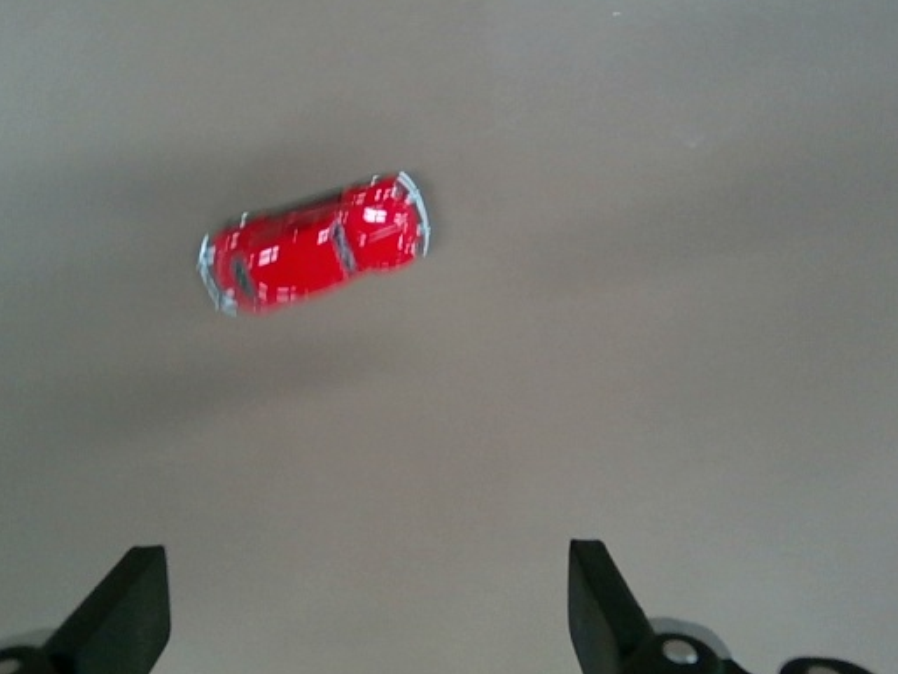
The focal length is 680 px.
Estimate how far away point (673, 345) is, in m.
0.389
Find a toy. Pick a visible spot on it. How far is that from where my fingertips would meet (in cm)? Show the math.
Where the fingertips would meet: at (372, 556), depth ≈ 16.4 cm
Toy: at (314, 244), depth ≈ 32.4 cm
Forward = object depth - fingertip depth = 32.4 - 16.4 = 16.0 cm
Right of the fingertips ≈ -3.8 cm
Down from the fingertips ≈ -8.9 cm
Distance = √(forward² + right² + down²) = √(16.0² + (-3.8)² + (-8.9)²) = 18.7 cm
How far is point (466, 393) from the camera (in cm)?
39.0
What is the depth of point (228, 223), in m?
0.345
